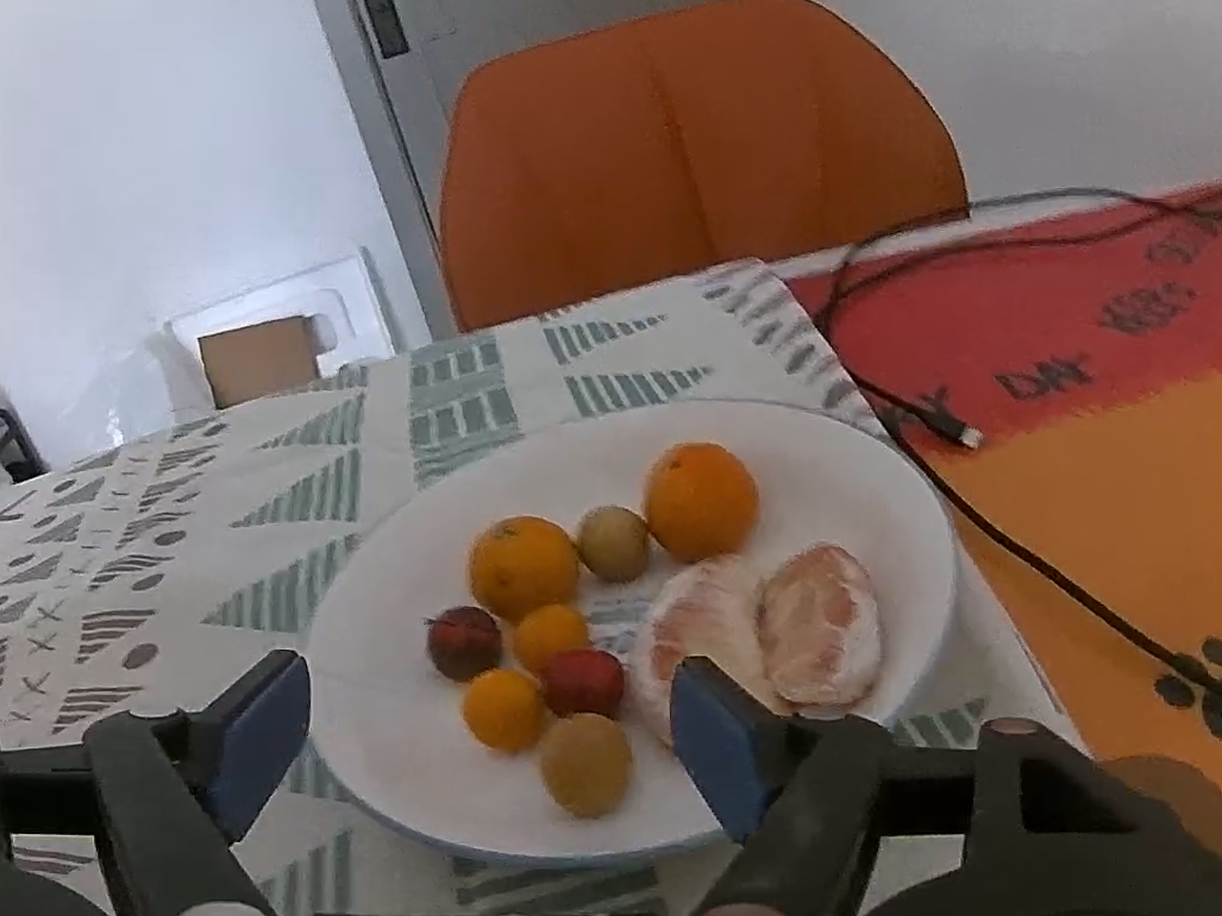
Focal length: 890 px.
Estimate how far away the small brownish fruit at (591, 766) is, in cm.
24.2
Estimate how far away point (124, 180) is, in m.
1.673
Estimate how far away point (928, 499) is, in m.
0.246
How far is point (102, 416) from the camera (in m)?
1.727
